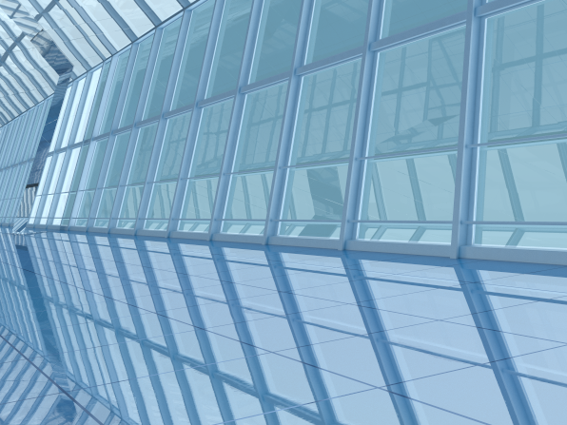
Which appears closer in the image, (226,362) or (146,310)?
(226,362)

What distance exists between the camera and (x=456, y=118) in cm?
4452

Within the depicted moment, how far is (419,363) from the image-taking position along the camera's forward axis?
3.95 m

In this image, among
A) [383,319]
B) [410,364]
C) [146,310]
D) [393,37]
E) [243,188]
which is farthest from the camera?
[243,188]

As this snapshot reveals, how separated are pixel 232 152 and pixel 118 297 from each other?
20.8ft

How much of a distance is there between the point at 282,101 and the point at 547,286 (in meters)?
30.6

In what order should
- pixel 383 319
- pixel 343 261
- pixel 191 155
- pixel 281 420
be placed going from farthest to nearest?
pixel 191 155
pixel 343 261
pixel 383 319
pixel 281 420

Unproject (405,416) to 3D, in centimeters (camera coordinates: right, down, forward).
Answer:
(41, 64, 319)

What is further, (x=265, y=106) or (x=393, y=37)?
(x=265, y=106)

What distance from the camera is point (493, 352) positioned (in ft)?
13.2

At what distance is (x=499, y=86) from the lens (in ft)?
154

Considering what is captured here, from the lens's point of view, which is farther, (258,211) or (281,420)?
(258,211)

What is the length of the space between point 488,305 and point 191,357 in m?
1.80

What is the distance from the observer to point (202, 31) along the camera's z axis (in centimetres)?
3611

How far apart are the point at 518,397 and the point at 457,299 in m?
2.26

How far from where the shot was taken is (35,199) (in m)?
22.3

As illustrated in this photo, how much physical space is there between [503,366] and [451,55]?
141 ft

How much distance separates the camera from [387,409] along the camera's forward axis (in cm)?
331

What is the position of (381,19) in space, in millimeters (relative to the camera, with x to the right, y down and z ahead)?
(1218, -2246, 9846)

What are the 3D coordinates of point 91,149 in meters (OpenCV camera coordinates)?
(-5.13, -1.57, 22.40)

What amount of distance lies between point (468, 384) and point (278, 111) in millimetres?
32427

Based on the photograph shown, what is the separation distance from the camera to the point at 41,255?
1334 centimetres

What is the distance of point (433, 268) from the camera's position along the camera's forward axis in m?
7.23
